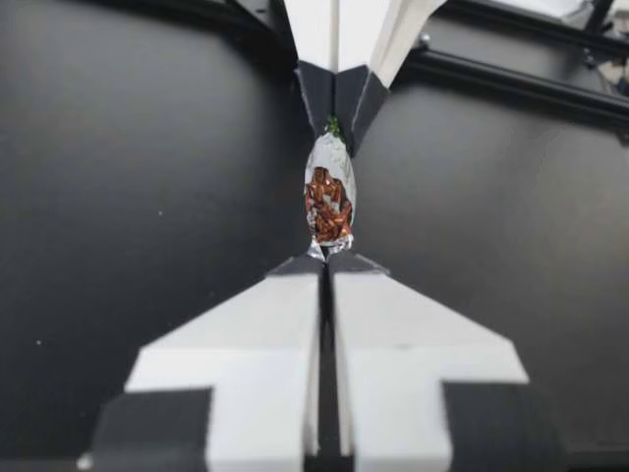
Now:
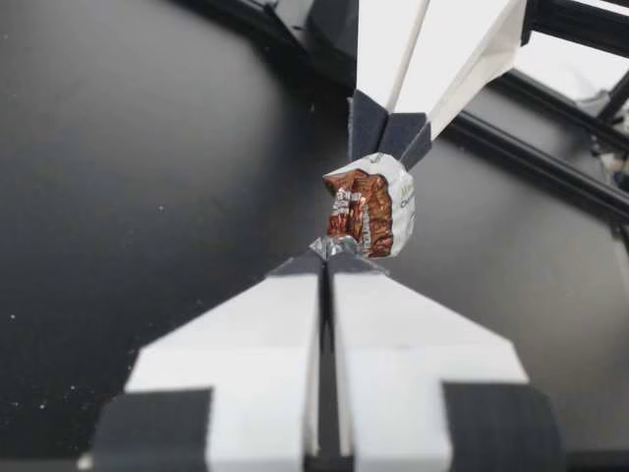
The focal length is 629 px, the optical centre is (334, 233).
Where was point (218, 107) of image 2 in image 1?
[199, 107]
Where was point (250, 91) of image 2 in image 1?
[227, 85]
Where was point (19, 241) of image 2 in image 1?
[31, 276]
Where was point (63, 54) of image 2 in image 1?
[39, 91]
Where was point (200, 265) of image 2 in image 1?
[207, 262]
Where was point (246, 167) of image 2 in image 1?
[236, 159]
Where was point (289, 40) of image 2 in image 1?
[256, 25]
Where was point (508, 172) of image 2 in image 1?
[502, 105]
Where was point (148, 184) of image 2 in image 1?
[144, 196]
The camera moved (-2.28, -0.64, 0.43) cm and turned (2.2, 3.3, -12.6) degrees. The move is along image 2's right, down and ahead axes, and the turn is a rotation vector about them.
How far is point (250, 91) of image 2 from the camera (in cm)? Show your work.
In image 1: (227, 85)
Lens distortion: small
With the camera's turn undone = (227, 85) rotated by (-2.2, -3.3, 12.6) degrees = (223, 85)
Parallax in x = 223 - 250 = -27 px
Pixels from centre = 223 - 334 = -111 px
Depth = (focal length * move right - pixels from centre * move ahead) / parallax = (629 * (-2.28) - (-111) * 0.43) / (-27) = (-1434.12 - (-47.73)) / (-27) = -1386.39 / (-27) = 51.3 cm
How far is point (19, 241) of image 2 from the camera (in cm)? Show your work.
In image 1: (31, 276)
Lens distortion: small
With the camera's turn undone = (31, 276) rotated by (-2.2, -3.3, 12.6) degrees = (-20, 228)
Parallax in x = -20 - 19 = -39 px
Pixels from centre = -20 - 334 = -354 px
Depth = (focal length * move right - pixels from centre * move ahead) / parallax = (629 * (-2.28) - (-354) * 0.43) / (-39) = (-1434.12 - (-152.22)) / (-39) = -1281.9 / (-39) = 32.9 cm
